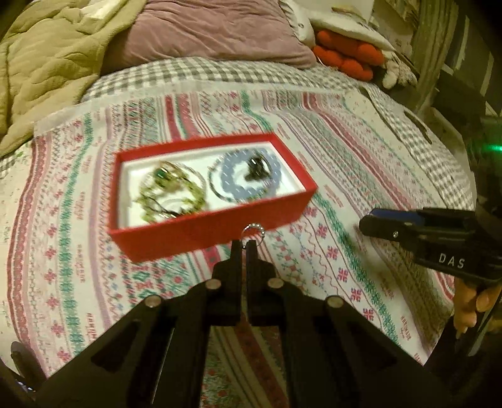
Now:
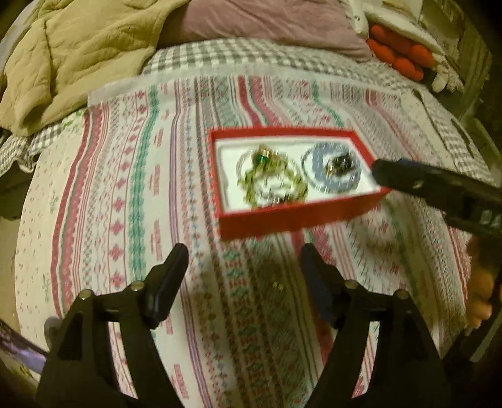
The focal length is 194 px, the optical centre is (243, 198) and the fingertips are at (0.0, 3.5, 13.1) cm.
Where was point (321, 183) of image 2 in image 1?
[228, 192]
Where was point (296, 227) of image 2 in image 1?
[208, 244]
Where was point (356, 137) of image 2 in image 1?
[278, 140]
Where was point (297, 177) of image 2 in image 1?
[198, 189]
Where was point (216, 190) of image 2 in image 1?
[111, 210]
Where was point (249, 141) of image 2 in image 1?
[156, 159]
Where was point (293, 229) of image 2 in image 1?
[204, 246]
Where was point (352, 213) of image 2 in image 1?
[274, 221]
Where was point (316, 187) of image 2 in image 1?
[222, 197]
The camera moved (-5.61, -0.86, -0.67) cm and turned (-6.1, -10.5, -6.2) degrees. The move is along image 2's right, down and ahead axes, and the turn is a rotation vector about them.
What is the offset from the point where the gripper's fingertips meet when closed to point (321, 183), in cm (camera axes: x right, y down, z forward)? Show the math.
Match in image 1: (228, 192)
Lens distortion: too large to triangulate
Estimated depth ≈ 17.9 cm
Right of the camera ≈ 7.7 cm
Down from the camera ≈ -1.4 cm
From the fingertips = (right, down, depth) - fingertips = (7.7, -1.4, 17.9) - (0.0, 3.5, 13.1) = (7.7, -4.9, 4.8) cm
Between the fingers? no
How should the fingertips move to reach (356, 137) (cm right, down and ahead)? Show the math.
Match in image 1: (278, 140)
Lens distortion: too large to triangulate
Estimated depth ≈ 20.2 cm
Right of the camera ≈ 14.2 cm
Down from the camera ≈ -7.6 cm
From the fingertips = (right, down, depth) - fingertips = (14.2, -7.6, 20.2) - (0.0, 3.5, 13.1) = (14.2, -11.1, 7.1) cm
Between the fingers? no
